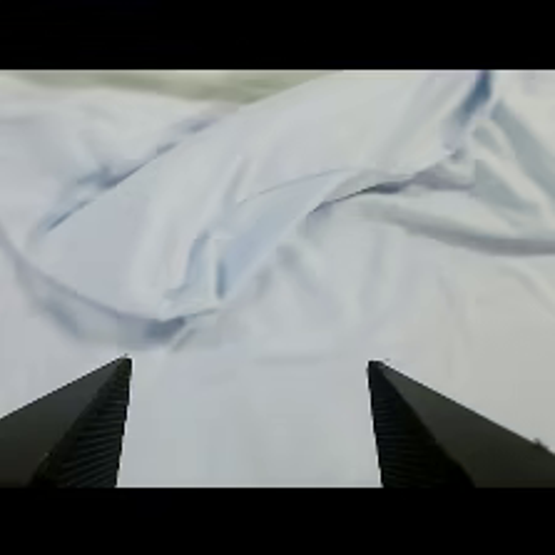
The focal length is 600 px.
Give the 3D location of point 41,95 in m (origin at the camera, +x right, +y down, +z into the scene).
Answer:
(-0.125, -0.096, 0.314)

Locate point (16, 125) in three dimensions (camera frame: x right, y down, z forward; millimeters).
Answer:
(-137, -79, 309)

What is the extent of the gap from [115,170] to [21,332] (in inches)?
4.07

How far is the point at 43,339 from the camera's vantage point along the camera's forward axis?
32.4 cm

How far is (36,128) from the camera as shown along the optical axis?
0.313m

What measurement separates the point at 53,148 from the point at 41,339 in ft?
0.341

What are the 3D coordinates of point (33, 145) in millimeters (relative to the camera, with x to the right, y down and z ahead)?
(-128, -69, 311)

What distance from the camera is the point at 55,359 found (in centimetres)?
32.7

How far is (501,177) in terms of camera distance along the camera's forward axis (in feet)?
1.492

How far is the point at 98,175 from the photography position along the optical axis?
332 millimetres

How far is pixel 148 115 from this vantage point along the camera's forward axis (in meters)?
0.342

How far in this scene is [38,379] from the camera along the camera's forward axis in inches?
12.73

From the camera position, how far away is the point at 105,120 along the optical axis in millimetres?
329

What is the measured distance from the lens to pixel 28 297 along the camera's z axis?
1.048 ft
